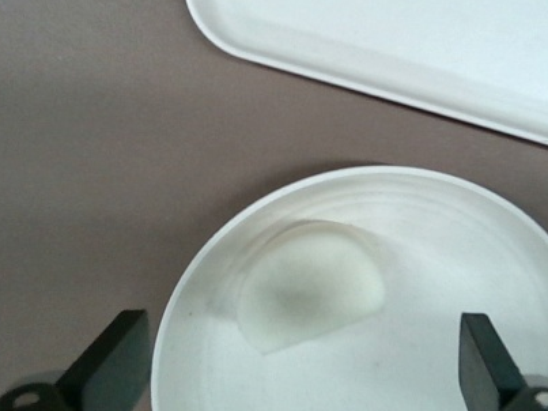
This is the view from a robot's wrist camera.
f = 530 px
Question: Going sideways, which direction moves the gripper away from the plate located at x=442, y=384: right or left?
A) right B) left
Answer: B

Question: In the frame, which way do you look from the plate located at x=442, y=384 to find the whitish bun located at x=306, y=289: down or up?
A) up B) down
Answer: A

Question: pick one, left or right: which side of the plate located at x=442, y=384 is the whitish bun located at x=306, y=289 on in the picture?
A) right B) left
Answer: B

